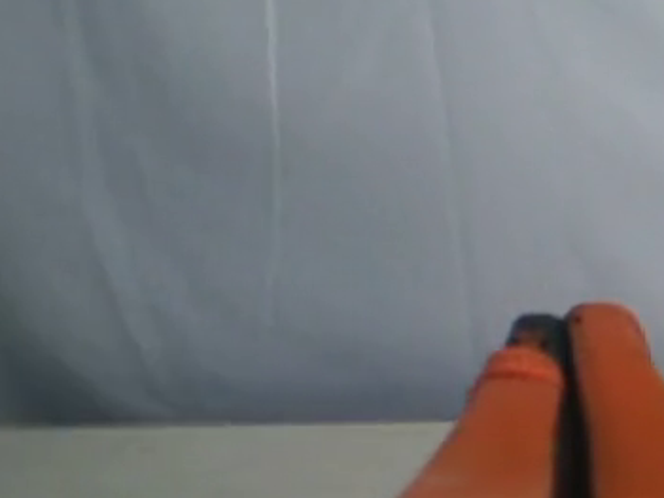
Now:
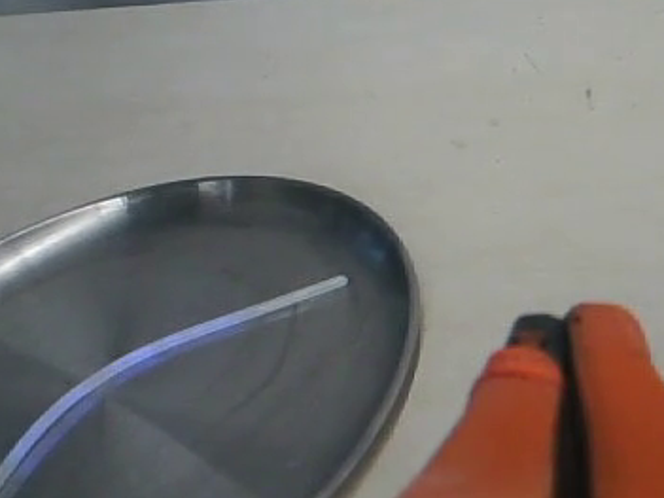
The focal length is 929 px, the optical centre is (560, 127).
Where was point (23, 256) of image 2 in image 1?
out of view
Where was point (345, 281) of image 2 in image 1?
out of view
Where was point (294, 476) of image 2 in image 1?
out of view
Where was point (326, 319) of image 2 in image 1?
out of view
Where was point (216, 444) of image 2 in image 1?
out of view
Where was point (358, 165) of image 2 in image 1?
out of view
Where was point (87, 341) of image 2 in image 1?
out of view
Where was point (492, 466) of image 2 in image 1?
on the gripper
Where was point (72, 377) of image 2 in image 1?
out of view
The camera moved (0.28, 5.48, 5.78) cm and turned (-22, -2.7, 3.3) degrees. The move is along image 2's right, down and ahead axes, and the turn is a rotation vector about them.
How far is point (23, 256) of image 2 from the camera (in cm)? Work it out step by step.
Match in image 1: out of view, so can't triangulate
Depth ~ 46.0 cm
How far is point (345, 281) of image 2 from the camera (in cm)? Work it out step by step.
Match in image 1: out of view, so can't triangulate
Depth ~ 42.1 cm
